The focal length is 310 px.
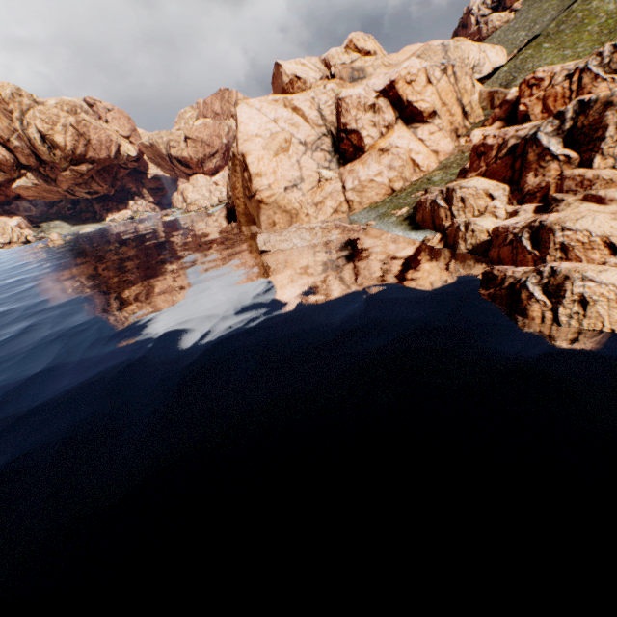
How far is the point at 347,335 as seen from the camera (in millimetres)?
16328

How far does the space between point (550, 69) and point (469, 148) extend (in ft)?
43.4

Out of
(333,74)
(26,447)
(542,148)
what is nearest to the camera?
(26,447)

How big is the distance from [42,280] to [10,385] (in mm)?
33818

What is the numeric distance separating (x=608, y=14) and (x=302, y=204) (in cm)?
7068

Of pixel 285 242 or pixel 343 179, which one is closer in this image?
pixel 285 242

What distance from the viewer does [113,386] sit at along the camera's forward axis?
617 inches

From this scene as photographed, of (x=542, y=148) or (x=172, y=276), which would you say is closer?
(x=542, y=148)

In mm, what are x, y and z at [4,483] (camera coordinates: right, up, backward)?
(-10953, -6301, -11109)

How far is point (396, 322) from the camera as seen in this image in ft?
54.6

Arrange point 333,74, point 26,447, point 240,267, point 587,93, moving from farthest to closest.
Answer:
point 333,74 > point 587,93 > point 240,267 > point 26,447

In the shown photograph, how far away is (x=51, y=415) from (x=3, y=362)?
1069 centimetres

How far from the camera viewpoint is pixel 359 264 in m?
26.3

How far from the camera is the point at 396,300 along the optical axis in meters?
19.0

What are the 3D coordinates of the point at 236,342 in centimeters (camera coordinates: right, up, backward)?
(-410, -195, -1761)

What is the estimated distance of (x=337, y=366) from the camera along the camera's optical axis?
14.0 meters

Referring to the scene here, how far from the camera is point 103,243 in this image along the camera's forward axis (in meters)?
68.9

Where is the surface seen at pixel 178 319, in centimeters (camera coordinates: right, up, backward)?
(-931, -80, -2214)

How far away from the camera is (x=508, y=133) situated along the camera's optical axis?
28.6m

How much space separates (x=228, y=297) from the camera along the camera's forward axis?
24484mm

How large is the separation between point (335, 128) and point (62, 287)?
4862 centimetres

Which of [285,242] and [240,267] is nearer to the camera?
[240,267]

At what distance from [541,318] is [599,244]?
6.10 metres
